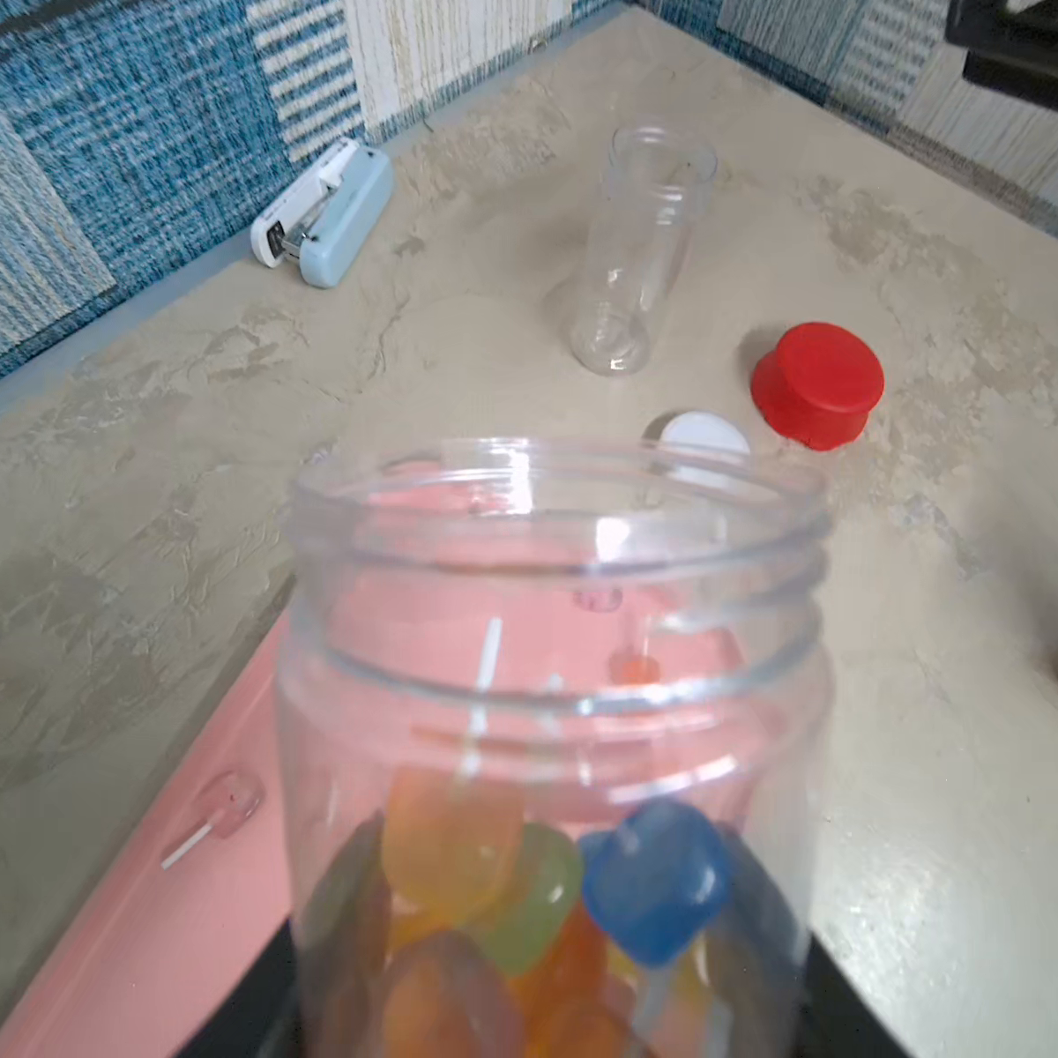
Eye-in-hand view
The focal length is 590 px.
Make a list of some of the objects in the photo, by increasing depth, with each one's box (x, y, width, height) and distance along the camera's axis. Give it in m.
- red plastic cap: [750, 323, 134, 128], 0.335 m
- white round lid: [659, 411, 91, 77], 0.336 m
- stapler: [250, 138, 143, 150], 0.360 m

